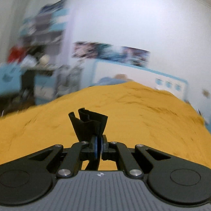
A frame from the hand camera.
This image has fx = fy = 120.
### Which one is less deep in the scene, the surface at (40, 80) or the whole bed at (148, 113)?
The whole bed at (148, 113) is nearer the lens.

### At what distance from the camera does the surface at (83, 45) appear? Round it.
About 1.8 metres.

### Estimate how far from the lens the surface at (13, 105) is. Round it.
Depth: 1.6 metres.

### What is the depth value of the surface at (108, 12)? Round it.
Approximately 1.6 metres.

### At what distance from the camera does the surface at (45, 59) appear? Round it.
Looks like 1.6 metres.

